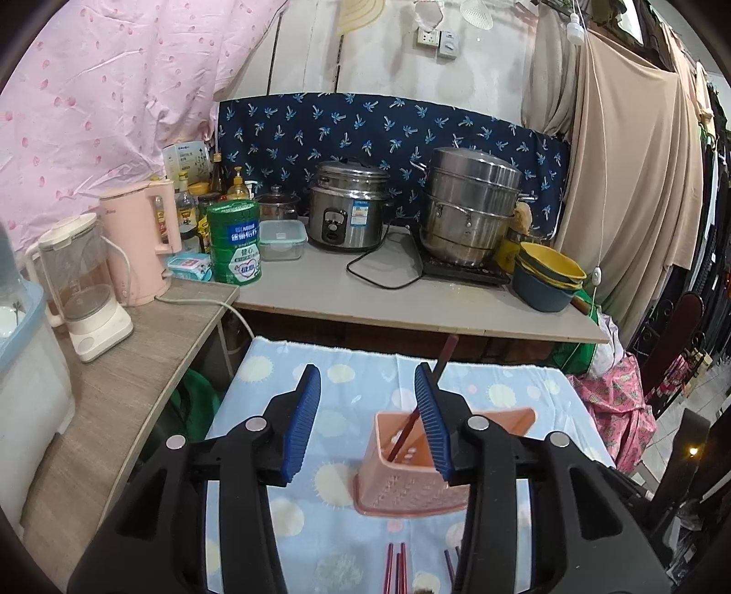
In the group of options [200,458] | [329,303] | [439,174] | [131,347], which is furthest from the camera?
[439,174]

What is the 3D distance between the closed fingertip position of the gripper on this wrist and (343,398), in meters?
0.313

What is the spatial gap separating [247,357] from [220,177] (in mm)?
718

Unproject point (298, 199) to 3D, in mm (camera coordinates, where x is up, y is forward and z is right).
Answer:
(352, 959, -246)

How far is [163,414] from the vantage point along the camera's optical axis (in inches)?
17.69

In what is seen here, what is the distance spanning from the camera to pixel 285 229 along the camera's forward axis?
789mm

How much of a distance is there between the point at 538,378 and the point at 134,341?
31.64 inches

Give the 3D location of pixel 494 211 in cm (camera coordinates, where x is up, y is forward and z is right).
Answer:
(22.8, 67.7, 34.3)

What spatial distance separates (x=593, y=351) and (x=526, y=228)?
50.5 centimetres

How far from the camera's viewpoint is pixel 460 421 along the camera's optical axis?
0.078m

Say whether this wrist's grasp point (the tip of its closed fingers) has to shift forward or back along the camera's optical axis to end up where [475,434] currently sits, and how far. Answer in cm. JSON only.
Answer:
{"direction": "back", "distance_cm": 6.2}

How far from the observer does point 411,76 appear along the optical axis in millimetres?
857

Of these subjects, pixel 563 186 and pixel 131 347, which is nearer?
pixel 131 347

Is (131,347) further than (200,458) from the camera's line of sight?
Yes

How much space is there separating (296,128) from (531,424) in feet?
3.602

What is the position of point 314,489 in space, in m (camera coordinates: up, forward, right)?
(-0.235, 0.280, -0.064)

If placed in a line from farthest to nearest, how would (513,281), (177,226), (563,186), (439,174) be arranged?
(563,186), (513,281), (439,174), (177,226)

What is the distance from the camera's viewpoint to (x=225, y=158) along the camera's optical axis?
0.942 metres

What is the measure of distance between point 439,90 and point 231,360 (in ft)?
3.996

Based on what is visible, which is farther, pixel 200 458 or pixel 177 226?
pixel 177 226

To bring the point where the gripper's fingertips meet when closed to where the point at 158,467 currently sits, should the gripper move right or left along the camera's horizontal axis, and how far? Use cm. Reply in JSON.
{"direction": "left", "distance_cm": 5.7}

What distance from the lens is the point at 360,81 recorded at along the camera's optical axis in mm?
874

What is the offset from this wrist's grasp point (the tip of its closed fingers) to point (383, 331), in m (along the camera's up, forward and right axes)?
(-0.045, 0.505, 0.039)

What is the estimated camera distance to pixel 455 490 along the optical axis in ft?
0.750

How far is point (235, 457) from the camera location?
2.35 inches

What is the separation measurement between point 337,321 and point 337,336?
7.3cm

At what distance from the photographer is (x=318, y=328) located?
63.5 centimetres
